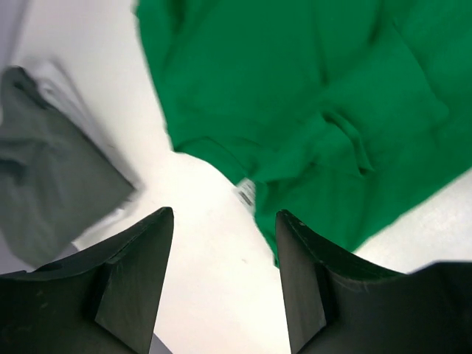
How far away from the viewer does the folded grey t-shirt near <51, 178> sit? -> 0.337 metres
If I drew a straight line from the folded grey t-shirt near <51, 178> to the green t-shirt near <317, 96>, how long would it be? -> 0.308 metres
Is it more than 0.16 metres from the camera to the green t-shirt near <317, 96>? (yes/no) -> yes
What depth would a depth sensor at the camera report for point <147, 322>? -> 0.108 metres
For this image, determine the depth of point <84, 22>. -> 0.327 metres
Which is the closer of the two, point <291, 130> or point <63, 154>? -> point <291, 130>
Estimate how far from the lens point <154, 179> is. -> 0.353 metres
